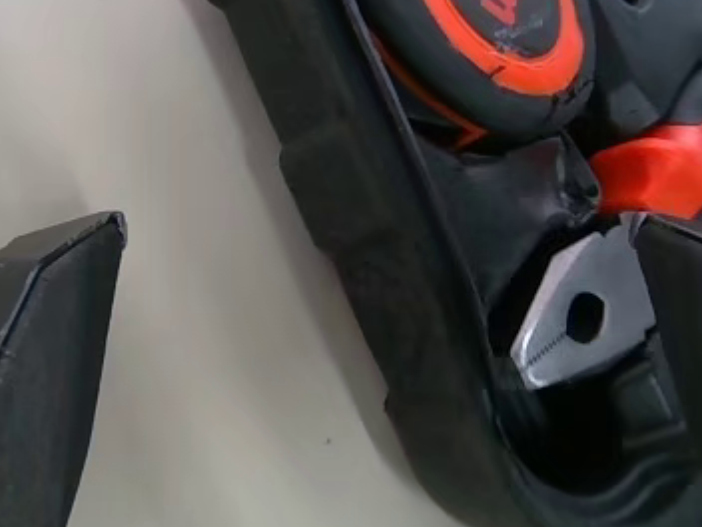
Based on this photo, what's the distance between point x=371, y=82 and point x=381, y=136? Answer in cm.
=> 0.8 centimetres
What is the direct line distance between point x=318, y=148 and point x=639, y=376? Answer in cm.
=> 6.8 centimetres
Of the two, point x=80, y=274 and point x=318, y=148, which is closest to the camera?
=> point x=80, y=274
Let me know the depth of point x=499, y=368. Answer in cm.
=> 11.9 centimetres
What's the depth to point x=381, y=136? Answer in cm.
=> 11.3 centimetres
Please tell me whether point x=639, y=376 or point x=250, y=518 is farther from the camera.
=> point x=639, y=376
